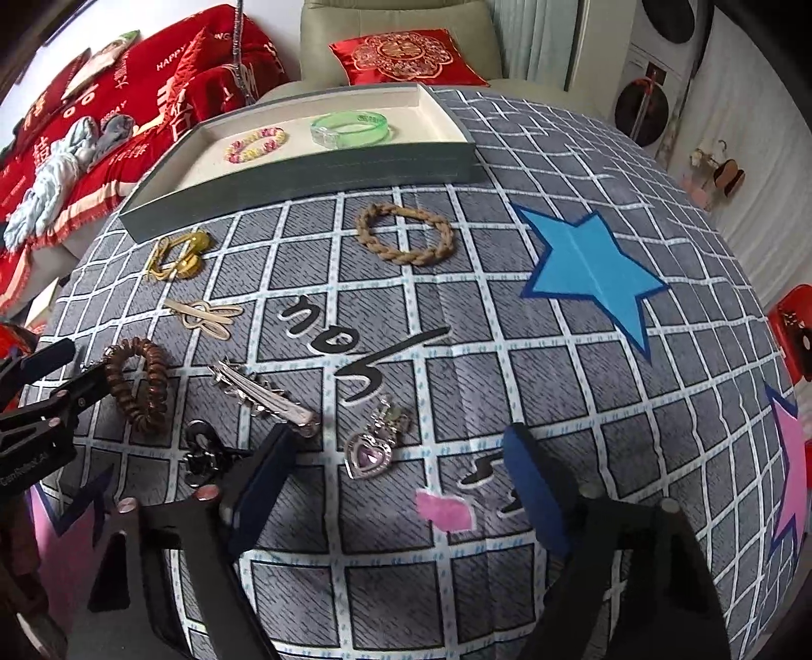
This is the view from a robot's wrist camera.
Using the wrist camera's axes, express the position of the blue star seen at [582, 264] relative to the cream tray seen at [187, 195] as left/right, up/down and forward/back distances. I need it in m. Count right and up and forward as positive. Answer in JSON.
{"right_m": 0.271, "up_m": -0.059, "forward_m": -0.003}
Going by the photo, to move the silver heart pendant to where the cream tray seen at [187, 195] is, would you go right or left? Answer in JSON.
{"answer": "left"}
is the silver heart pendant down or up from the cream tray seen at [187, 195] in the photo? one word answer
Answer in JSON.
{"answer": "down"}
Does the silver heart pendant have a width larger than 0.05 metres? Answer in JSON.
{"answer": false}
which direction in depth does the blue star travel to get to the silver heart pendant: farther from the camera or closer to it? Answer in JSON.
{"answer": "closer"}
